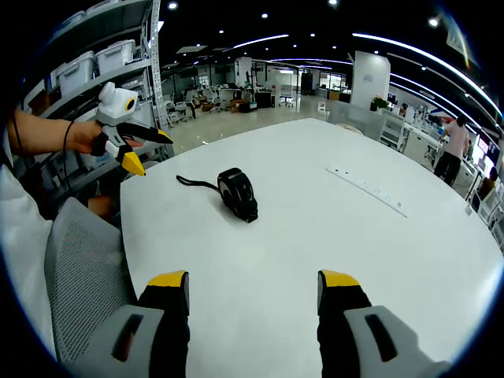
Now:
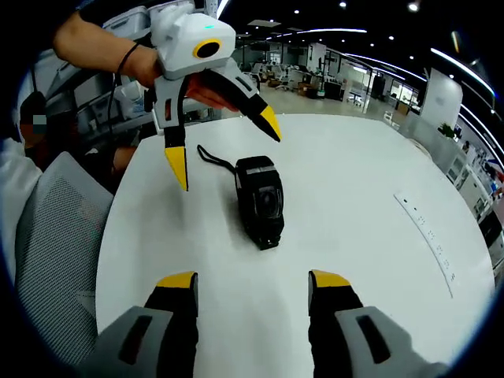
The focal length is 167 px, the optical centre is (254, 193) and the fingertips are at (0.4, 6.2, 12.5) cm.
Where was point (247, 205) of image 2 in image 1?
[234, 196]
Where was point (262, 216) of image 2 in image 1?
[244, 198]
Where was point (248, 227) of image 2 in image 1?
[237, 211]
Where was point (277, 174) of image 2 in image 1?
[245, 175]
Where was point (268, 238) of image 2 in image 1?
[250, 213]
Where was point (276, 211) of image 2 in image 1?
[250, 195]
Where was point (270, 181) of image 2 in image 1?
[242, 179]
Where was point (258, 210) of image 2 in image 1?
[241, 196]
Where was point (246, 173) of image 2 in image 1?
[228, 179]
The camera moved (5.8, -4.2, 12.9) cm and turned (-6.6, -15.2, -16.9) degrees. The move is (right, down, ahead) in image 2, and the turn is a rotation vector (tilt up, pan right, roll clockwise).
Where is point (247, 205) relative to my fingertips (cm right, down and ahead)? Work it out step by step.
Same point in image 1: (234, 196)
Lens distortion: small
With the camera's turn undone = (234, 196) rotated by (6.6, 15.2, 16.9) degrees = (281, 177)
Disparity in x = 281 − 247 = 34 px
Pixels from centre = 281 − 254 = 27 px
Depth = (focal length × move right − pixels from centre × move ahead) ÷ disparity = (167 × 5.8 − 27 × 12.9) ÷ 34 = (968.6 − 348.3) ÷ 34 = 620.3 ÷ 34 = 18.2 cm
Right of the camera = (x − centre x) × depth ÷ focal length = (247 − 254) × 18.2 ÷ 167 = -0.8 cm
Down from the camera = (y − centre y) × depth ÷ focal length = (205 − 193) × 18.2 ÷ 167 = 1.3 cm
Offset = (right, down, depth) − fingertips = (-0.8, 1.3, 18.2) − (0.4, 6.2, 12.5) = (-1.2, -4.9, 5.7) cm
Would closing now pinch that exact spot? no
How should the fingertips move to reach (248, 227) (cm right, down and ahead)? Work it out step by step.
Same point in image 1: (237, 211)
Lens distortion: small
With the camera's turn undone = (237, 211) rotated by (6.6, 15.2, 16.9) degrees = (279, 193)
Disparity in y = 193 − 227 = -34 px
Pixels from centre = 193 − 193 = 0 px
Depth = (focal length × move down − pixels from centre × move ahead) ÷ disparity = (167 × (-4.2) − 0 × 12.9) ÷ (-34) = (-701.4 − 0) ÷ (-34) = -701.4 ÷ (-34) = 20.6 cm
Right of the camera = (x − centre x) × depth ÷ focal length = (248 − 254) × 20.6 ÷ 167 = -0.7 cm
Down from the camera = (y − centre y) × depth ÷ focal length = (227 − 193) × 20.6 ÷ 167 = 4.2 cm
Offset = (right, down, depth) − fingertips = (-0.7, 4.2, 20.6) − (0.4, 6.2, 12.5) = (-1.1, -2.0, 8.1) cm
Would closing now pinch that exact spot? no
